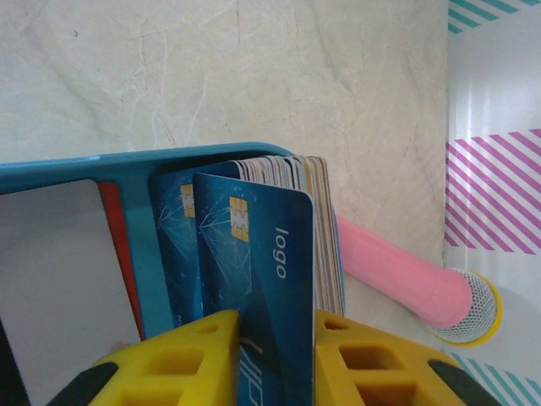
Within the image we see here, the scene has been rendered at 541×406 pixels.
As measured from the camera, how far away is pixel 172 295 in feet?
0.42

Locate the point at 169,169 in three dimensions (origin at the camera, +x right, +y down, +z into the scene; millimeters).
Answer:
(-35, -13, 120)

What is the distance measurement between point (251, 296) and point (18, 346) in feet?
0.26

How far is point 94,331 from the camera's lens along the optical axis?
115 mm

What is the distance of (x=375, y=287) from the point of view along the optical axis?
20.9cm

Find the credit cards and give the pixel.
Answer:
(326, 237)

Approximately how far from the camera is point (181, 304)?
0.405ft

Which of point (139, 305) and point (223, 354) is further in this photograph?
point (139, 305)

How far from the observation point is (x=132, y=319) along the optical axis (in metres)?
0.12

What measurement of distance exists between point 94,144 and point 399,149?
0.19 meters

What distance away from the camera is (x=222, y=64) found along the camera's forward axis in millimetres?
152

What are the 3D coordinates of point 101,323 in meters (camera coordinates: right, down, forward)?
(-0.059, 0.042, 0.117)

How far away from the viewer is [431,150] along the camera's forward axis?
0.842 feet

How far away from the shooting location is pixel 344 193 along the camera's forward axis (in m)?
0.20

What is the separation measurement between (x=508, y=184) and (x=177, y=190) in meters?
0.25

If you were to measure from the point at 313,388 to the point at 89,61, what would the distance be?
0.13 metres

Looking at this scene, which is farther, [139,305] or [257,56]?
[257,56]

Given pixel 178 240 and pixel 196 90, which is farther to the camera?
pixel 196 90
